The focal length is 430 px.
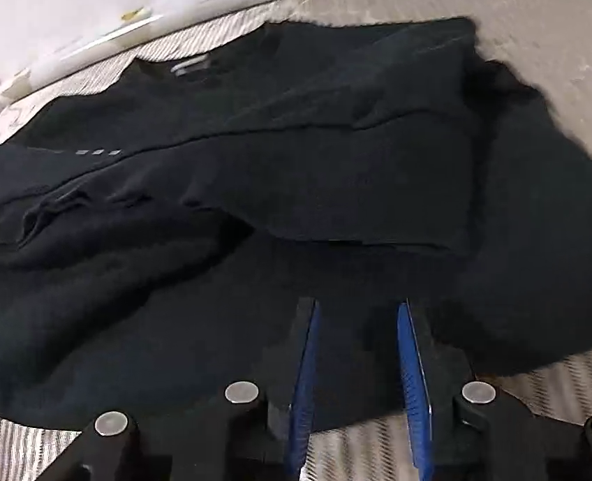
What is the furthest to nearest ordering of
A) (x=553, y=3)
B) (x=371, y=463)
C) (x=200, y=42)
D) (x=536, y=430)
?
(x=200, y=42), (x=553, y=3), (x=371, y=463), (x=536, y=430)

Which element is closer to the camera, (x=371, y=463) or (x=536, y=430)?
(x=536, y=430)

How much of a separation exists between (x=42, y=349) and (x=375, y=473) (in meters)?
0.175

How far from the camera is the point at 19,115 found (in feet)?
1.802

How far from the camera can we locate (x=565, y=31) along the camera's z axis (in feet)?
0.956

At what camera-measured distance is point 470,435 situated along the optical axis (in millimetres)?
70

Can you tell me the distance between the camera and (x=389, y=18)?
1.248 ft

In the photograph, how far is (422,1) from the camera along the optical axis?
389 mm

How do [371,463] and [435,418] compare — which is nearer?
[435,418]

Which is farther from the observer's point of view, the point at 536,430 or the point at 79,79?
the point at 79,79

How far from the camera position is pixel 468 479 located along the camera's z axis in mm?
66

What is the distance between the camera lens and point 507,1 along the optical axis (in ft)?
1.144

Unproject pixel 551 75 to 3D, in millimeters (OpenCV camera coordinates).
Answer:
(188, -122, 262)

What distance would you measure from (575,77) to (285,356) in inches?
11.71

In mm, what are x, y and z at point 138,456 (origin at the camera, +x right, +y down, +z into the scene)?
(-31, 41, 70)

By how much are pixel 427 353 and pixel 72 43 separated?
70.9 centimetres

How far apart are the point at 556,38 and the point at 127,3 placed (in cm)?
57.4

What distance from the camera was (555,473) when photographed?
0.059 m

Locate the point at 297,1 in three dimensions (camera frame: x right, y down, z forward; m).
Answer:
(-0.006, -0.296, 0.477)

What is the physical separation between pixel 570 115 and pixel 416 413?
246 millimetres

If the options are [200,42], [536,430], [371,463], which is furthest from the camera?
[200,42]

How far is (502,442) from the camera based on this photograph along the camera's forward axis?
0.062 m
